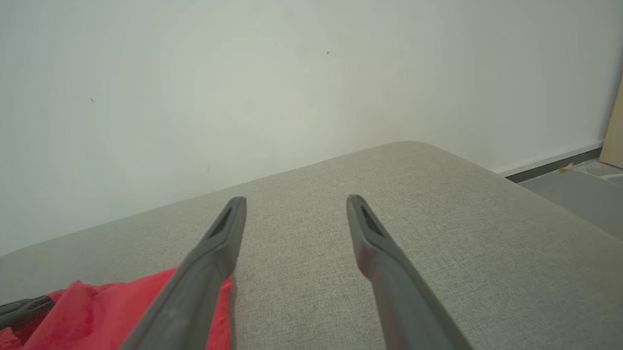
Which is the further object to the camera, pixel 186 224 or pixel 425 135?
pixel 425 135

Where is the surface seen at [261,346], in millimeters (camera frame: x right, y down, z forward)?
(-42, 145, 207)

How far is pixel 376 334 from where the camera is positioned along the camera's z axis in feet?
0.659

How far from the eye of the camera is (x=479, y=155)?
0.797m

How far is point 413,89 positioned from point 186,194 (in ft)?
2.238

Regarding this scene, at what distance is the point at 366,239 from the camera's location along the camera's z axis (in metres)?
0.088

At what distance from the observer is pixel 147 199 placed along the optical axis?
26.44 inches

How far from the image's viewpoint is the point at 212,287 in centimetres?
7.3

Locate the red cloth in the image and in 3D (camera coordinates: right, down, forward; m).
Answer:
(105,311), at (-0.184, 0.123, 0.212)

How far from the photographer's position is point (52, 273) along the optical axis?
1.150 feet

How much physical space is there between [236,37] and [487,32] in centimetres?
64.2

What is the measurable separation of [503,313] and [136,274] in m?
0.394

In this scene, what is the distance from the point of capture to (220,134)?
25.21 inches

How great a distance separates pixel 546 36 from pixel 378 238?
3.138 feet

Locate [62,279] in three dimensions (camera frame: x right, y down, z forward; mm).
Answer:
(-356, 149, 333)

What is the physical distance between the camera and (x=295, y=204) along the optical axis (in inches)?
14.93

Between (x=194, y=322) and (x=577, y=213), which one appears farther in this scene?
(x=577, y=213)

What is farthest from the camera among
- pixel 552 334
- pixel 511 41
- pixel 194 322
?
pixel 511 41
